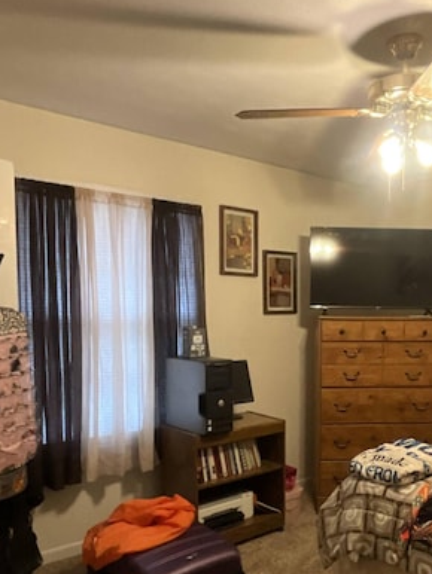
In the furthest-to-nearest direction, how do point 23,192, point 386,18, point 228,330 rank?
point 228,330, point 23,192, point 386,18

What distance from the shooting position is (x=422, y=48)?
215cm

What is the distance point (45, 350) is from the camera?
9.92 ft

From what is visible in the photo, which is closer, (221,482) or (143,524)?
(143,524)

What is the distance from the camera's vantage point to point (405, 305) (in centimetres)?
375

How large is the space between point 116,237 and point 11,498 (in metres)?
1.54

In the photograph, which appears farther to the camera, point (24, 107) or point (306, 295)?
point (306, 295)

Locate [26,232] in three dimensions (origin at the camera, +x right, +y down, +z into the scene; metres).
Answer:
(-0.95, -0.25, 3.00)

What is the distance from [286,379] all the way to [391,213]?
1736 millimetres

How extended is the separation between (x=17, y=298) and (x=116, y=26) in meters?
1.29

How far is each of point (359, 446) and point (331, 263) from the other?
1357mm

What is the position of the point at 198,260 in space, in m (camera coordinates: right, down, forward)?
(-0.08, -0.14, 3.57)

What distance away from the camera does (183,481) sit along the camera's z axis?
3.09 metres

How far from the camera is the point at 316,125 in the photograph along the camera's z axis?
309 centimetres

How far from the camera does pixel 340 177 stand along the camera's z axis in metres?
4.26

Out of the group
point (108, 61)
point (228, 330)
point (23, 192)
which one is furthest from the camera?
point (228, 330)

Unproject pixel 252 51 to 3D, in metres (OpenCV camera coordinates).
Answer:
(0.18, -0.97, 2.34)

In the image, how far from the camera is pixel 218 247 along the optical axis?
3.71 meters

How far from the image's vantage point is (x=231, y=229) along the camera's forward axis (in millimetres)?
3767

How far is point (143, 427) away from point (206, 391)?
526mm

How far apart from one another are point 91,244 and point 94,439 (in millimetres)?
1124

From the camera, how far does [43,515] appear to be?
304 cm

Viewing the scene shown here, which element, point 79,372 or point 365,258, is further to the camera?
point 365,258
